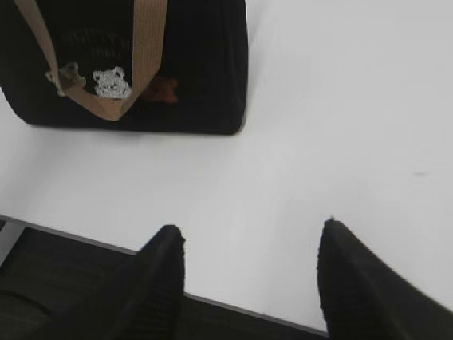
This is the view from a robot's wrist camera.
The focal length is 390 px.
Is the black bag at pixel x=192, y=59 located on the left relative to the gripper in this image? Yes.
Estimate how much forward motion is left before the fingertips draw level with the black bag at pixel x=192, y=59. Approx. 27.0 centimetres.
